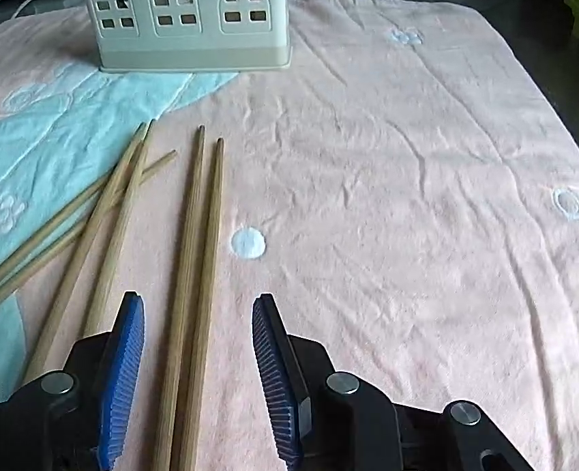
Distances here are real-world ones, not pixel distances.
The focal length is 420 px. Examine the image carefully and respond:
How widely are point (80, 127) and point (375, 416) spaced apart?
32.0cm

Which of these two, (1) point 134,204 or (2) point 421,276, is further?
(1) point 134,204

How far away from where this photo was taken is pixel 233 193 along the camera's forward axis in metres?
0.26

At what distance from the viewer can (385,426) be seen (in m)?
0.07

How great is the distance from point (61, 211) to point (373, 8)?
0.47 meters

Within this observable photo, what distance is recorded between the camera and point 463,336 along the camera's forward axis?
0.641ft

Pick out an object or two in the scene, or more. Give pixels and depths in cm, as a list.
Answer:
- cream utensil holder (189, 9): 32.0 cm
- pink towel (434, 214): 24.9 cm

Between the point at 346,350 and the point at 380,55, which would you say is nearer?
the point at 346,350

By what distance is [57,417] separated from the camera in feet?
0.22

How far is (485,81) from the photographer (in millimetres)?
367

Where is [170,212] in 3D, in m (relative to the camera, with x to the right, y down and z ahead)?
(-0.072, -0.014, 0.247)

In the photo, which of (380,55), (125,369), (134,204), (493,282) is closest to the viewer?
(125,369)

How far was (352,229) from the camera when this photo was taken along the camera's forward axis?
0.24 m

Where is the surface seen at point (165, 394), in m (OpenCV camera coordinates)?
(-0.052, 0.071, 0.171)

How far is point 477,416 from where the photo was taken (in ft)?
0.25

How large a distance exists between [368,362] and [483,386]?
0.06 m

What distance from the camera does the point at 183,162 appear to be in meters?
0.28

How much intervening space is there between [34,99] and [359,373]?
0.38 metres
